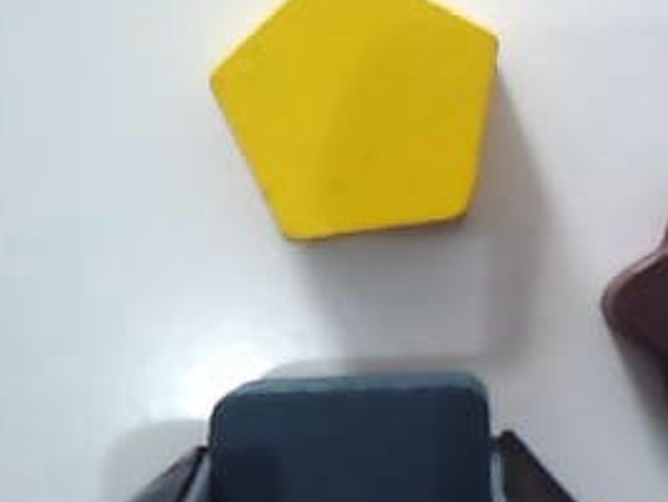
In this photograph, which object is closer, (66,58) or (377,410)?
(377,410)

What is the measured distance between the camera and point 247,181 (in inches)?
6.17

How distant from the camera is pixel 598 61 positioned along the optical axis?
0.150 metres

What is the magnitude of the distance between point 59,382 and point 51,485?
1.4cm

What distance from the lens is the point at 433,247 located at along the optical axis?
0.154 metres

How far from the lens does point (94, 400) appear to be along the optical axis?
0.159 meters

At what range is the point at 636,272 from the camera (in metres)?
0.139

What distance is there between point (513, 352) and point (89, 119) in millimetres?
66

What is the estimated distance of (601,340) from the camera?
151mm

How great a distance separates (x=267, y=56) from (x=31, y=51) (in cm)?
3.7

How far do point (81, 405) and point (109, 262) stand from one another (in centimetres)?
2.0

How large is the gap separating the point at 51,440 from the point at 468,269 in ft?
0.203

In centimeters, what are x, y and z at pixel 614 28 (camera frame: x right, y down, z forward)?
(3.7, -3.0, 15.0)

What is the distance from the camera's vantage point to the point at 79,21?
0.159m

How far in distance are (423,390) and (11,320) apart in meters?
0.070

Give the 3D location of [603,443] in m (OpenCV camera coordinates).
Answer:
(0.036, 0.026, 0.152)

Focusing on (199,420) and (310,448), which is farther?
(199,420)

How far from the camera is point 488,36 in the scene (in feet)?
0.460

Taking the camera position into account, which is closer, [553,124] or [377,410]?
[377,410]

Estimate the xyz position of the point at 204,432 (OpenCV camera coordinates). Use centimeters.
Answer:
(-1.8, 2.5, 15.8)

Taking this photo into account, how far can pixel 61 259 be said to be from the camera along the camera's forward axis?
0.159 metres
